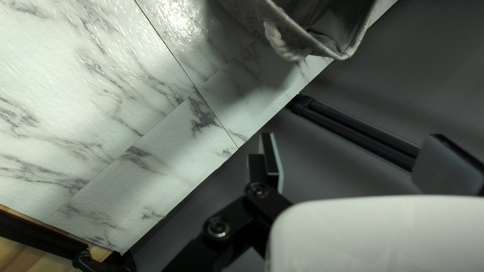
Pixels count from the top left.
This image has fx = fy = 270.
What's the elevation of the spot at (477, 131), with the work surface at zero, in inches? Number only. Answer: 10.5
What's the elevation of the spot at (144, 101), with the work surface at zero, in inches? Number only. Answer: 0.0
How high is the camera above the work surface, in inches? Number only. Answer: 13.6
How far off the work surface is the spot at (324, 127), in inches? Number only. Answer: 3.4
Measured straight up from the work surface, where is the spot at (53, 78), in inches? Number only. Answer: 0.0
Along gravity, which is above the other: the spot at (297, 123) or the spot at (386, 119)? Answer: spot at (386, 119)
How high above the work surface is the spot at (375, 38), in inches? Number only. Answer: 1.1
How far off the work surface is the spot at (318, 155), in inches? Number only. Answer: 4.6
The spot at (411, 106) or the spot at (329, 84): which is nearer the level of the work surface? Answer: spot at (329, 84)
